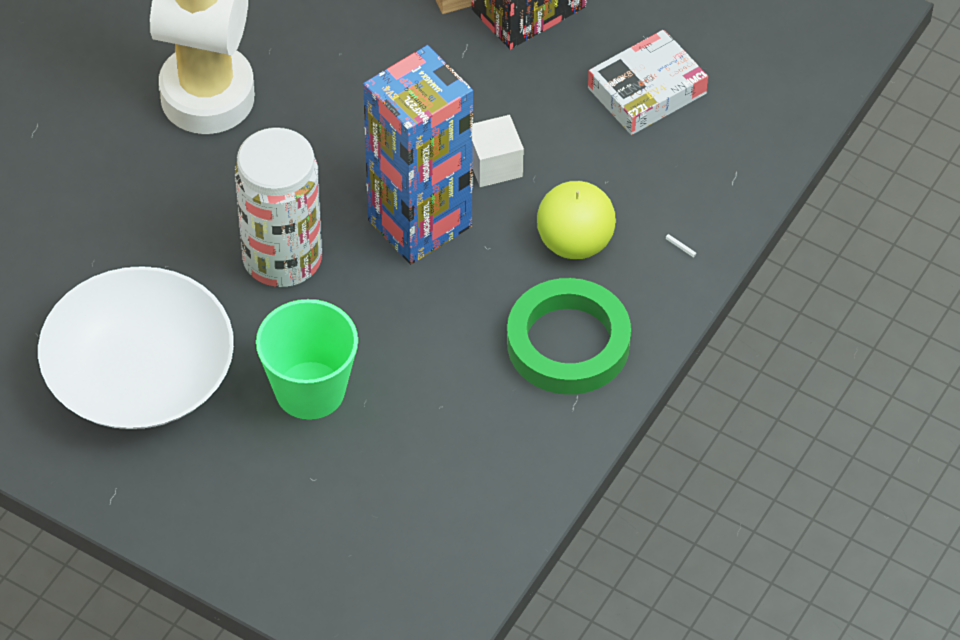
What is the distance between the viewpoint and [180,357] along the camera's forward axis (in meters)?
2.98

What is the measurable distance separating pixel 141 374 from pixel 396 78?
0.35 m

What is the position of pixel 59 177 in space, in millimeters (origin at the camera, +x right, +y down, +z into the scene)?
(-390, -132, 3095)

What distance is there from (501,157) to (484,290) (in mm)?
130

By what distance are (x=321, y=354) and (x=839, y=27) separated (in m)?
0.63

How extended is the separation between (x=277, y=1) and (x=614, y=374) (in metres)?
0.54

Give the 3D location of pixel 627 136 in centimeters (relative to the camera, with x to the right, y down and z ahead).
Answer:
(13.8, -17.2, 312.7)

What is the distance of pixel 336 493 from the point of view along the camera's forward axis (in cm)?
289.9

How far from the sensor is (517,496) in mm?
2898

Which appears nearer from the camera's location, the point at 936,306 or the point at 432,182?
the point at 432,182

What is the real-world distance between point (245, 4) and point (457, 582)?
58.8cm

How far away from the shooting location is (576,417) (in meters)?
2.95

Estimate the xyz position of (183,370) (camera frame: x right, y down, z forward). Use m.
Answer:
(-0.264, 0.045, 2.967)

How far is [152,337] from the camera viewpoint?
117.60 inches

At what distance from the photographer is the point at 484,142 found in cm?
306.9

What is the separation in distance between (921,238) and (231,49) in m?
1.32

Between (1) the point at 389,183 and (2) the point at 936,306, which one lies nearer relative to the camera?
(1) the point at 389,183

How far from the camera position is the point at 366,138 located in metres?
2.96

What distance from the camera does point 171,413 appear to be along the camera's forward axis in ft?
9.61

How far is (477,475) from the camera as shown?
2.91 metres
